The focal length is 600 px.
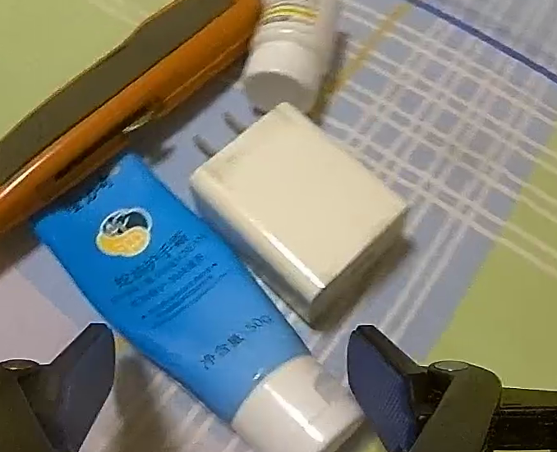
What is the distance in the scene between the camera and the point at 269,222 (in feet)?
0.528

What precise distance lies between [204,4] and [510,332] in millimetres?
148

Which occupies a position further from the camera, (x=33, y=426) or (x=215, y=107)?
(x=215, y=107)

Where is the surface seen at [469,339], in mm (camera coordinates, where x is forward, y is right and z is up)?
(173, 56, -33)

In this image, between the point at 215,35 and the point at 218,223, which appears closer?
the point at 218,223

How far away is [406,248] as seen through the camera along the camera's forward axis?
0.607ft

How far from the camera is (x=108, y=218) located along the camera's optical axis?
6.95 inches

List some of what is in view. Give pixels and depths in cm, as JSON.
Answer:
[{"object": "white charger plug", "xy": [298, 206], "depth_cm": 16.2}, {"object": "blue tube", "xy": [173, 280], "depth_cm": 16.3}, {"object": "small white bottle", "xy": [289, 33], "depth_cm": 19.2}, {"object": "orange utility knife", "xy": [109, 108], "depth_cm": 18.3}]

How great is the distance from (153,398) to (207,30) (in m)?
0.119

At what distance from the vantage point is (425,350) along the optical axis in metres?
0.171

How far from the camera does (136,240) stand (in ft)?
0.562

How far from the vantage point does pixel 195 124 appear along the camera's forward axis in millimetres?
204

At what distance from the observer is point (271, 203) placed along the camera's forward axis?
0.536 feet

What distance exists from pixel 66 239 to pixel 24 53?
0.093 meters

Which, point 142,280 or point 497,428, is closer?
point 497,428

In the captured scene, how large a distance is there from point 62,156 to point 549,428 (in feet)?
0.495

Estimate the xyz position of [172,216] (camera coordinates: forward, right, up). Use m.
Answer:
(0.175, -0.030, 0.003)

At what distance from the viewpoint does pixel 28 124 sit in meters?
0.183
